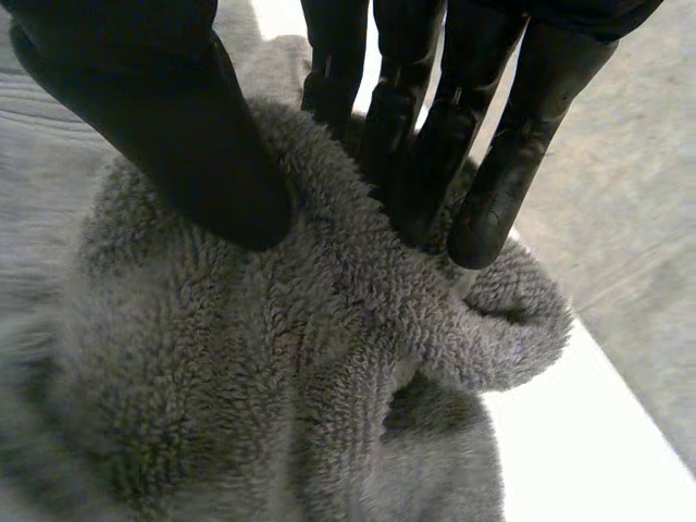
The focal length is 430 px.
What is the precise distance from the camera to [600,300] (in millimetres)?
545

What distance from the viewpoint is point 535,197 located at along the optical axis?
0.632m

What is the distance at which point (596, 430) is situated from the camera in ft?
1.282

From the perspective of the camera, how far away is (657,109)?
536 millimetres

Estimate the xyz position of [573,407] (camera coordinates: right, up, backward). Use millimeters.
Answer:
(212, -138, -393)

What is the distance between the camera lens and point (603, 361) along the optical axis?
50.2 centimetres

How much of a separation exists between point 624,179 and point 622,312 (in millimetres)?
171

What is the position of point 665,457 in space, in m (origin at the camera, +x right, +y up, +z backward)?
(0.332, -0.207, -0.439)

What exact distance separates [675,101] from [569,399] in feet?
1.315

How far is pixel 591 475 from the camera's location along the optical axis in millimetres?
341

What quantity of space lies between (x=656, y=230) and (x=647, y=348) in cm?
14.3

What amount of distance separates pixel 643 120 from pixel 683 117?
0.042 m

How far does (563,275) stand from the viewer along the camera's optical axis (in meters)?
0.584

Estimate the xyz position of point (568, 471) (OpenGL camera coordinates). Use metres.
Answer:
(0.175, -0.167, -0.331)

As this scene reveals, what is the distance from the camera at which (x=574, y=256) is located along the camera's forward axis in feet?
1.899

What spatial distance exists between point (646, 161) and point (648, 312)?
0.190 meters

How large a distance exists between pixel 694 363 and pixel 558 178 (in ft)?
0.930

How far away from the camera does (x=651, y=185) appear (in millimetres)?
526

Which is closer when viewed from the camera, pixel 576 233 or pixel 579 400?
pixel 579 400
